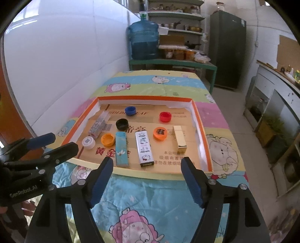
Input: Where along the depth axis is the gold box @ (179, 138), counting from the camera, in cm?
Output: Close to 22.3 centimetres.
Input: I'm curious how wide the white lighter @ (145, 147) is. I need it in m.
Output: Close to 0.025 metres.
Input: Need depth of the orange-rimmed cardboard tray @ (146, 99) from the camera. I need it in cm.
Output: Depth: 33.4 centimetres.
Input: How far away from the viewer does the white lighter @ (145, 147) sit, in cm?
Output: The camera is 21.8 centimetres from the white lighter @ (145, 147).
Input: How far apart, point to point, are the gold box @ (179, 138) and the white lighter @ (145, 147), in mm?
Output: roughly 71 millimetres
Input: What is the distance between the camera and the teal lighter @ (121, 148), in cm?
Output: It's roughly 21.8 centimetres from the lens.
